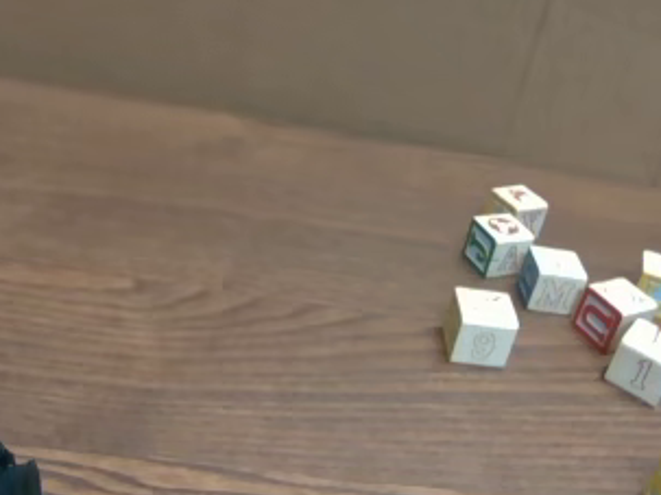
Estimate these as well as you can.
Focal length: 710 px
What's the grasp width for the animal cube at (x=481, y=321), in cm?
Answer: ~3.8 cm.
